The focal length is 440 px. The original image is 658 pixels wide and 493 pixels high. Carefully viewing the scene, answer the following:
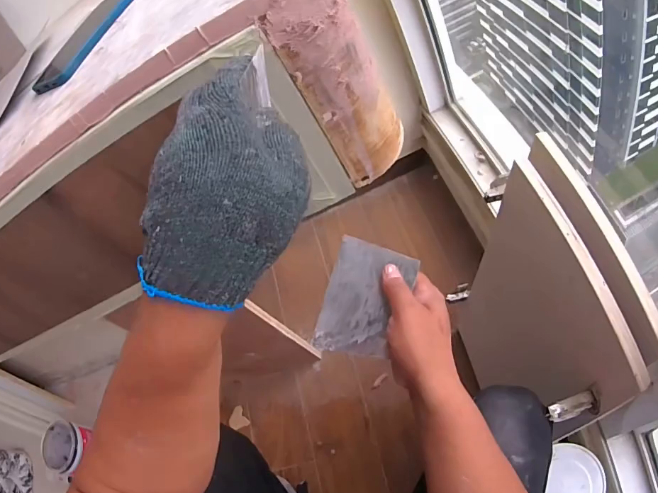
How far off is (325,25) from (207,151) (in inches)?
7.17

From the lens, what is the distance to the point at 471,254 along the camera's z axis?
40.86 inches

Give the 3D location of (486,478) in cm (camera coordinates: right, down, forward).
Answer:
(15.3, 21.2, 34.3)

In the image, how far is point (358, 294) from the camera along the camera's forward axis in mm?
449

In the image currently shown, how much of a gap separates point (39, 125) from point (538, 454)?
2.043 feet

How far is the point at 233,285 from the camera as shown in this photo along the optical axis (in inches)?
8.82

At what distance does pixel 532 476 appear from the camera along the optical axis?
39.2cm

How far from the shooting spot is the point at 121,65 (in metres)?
0.314

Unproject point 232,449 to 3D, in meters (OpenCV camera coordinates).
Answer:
(-0.137, 0.310, 0.595)

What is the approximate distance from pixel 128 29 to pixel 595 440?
855 millimetres

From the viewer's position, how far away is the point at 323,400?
3.195 ft

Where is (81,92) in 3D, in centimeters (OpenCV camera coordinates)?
(-21.7, -13.9, 32.5)

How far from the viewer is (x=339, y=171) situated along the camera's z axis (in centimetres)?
45.3

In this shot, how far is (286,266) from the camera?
1.168m

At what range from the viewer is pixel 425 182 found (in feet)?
3.866

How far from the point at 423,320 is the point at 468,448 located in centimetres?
13.0

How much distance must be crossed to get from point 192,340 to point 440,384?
0.790 feet
